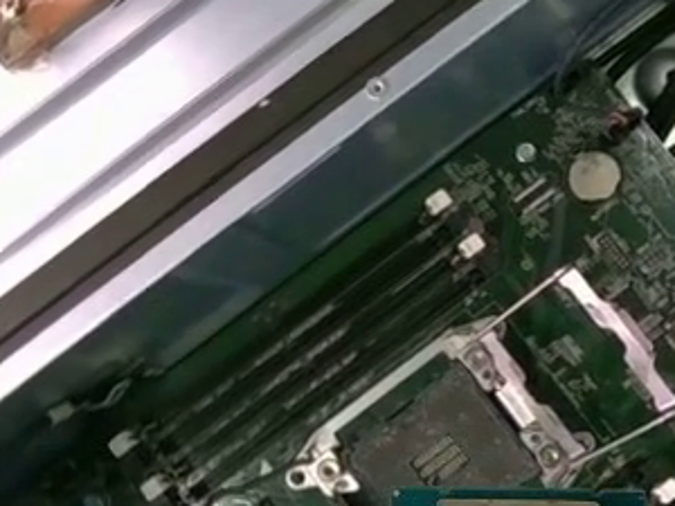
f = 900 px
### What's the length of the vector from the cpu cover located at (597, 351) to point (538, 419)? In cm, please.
About 3.5 cm.

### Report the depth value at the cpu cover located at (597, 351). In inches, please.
About 13.1 in.

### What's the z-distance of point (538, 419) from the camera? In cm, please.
About 32.7 cm.

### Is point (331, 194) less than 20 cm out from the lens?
No.

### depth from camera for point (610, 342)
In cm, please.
About 33.2 cm.

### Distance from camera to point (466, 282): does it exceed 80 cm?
No.

